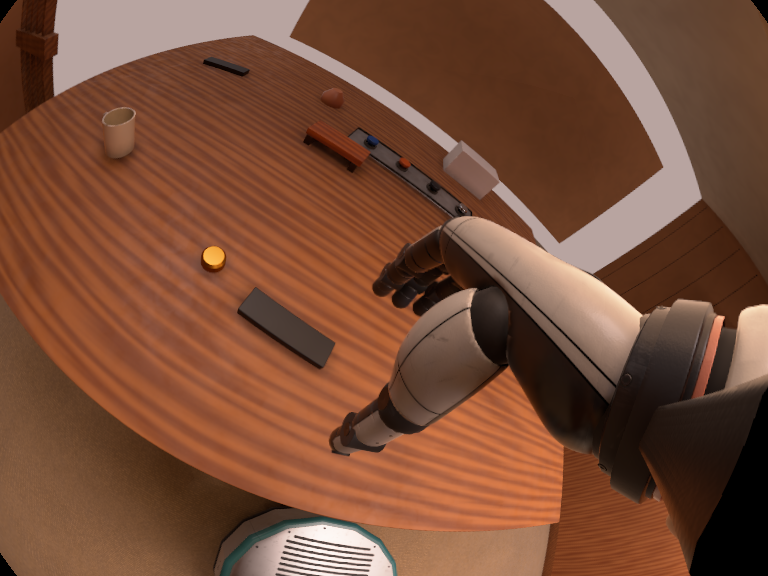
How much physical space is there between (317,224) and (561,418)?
1.867 feet

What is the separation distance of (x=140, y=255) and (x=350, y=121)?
83.4 centimetres

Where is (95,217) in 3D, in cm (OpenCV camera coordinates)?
(-50.0, -12.2, 29.1)

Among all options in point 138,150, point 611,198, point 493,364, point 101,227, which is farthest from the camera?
point 611,198

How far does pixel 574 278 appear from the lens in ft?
0.26

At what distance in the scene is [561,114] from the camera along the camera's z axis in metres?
3.23

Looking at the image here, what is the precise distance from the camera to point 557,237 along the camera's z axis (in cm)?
490.4

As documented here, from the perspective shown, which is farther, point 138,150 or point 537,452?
point 537,452

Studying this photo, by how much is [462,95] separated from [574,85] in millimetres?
1849

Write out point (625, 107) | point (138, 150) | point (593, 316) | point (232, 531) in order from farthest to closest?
point (625, 107) > point (232, 531) > point (138, 150) > point (593, 316)

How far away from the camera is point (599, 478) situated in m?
1.35

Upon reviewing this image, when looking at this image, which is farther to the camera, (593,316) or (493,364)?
(493,364)

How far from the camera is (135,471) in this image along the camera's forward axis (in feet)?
1.82

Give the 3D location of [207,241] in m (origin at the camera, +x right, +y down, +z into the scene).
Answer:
(-0.303, -0.080, 0.414)

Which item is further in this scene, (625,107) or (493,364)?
(625,107)

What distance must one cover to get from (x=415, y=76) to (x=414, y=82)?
0.341 feet

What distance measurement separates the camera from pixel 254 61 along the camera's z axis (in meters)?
0.79

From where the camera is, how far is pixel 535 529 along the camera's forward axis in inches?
52.21

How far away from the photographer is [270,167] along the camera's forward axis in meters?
0.57

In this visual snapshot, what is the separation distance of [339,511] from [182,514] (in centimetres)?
83.6

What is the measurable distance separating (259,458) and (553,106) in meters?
5.05

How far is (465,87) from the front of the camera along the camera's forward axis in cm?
341.2

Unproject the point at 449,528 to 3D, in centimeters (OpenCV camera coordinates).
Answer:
(12.5, 45.9, 38.8)
